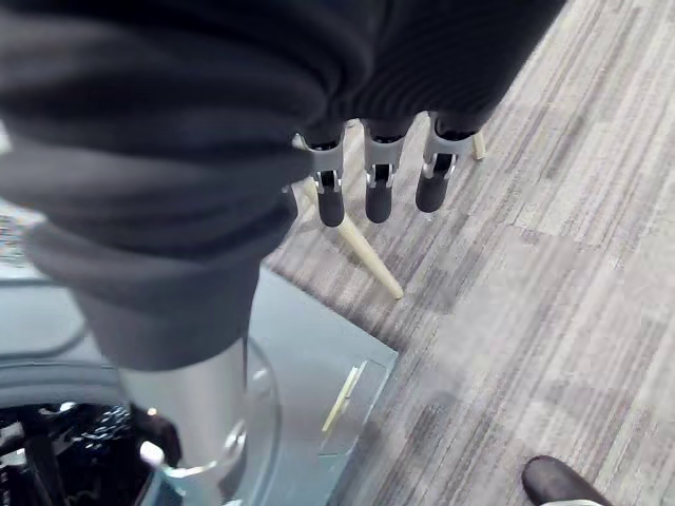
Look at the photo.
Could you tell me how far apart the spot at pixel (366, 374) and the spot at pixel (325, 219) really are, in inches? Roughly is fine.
About 14 in
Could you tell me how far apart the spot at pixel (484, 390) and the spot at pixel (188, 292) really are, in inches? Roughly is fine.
About 21 in
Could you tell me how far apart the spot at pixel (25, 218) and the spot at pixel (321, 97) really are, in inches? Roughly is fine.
About 8 in
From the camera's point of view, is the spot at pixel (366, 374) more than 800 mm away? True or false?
False
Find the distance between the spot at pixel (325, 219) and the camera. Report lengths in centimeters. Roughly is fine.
About 19 cm
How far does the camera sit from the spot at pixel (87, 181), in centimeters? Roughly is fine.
About 5 cm
